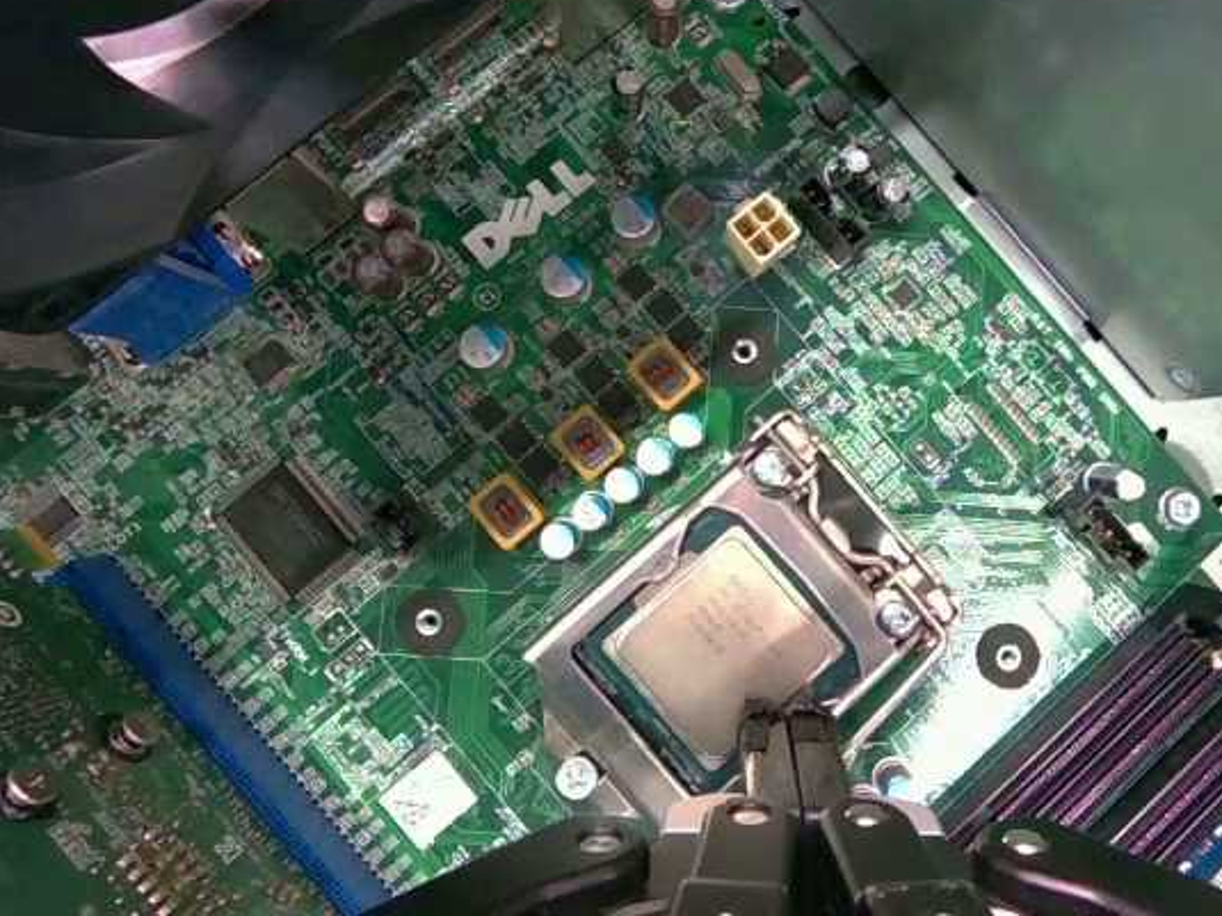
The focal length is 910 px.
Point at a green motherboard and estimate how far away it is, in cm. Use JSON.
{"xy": [905, 346], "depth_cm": 17.2}
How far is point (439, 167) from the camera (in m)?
0.17
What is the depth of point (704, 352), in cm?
16.9
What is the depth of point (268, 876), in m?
0.14
